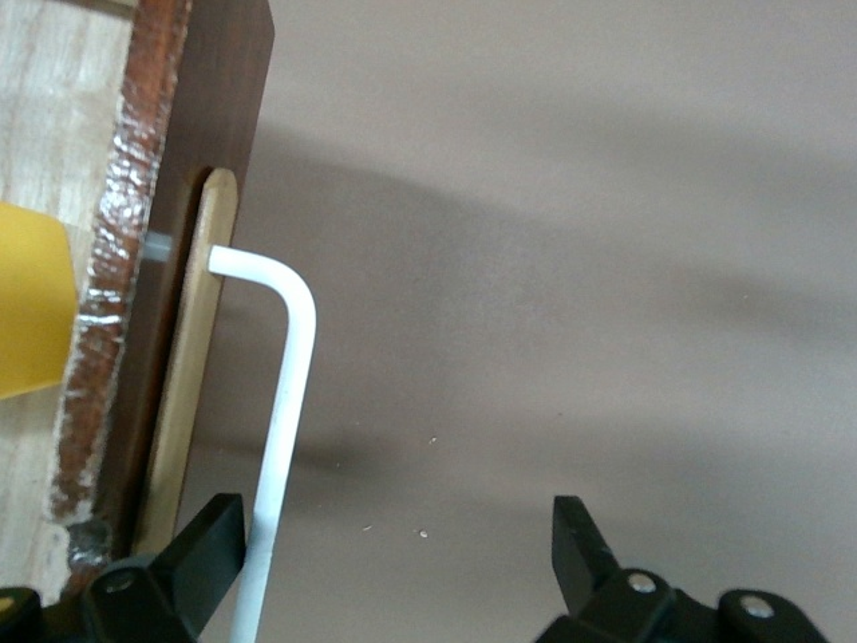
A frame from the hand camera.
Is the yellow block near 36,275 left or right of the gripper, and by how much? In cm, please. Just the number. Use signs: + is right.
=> -11.9
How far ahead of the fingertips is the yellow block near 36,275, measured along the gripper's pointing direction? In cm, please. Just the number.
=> 1.1
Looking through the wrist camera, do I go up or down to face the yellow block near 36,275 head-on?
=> up
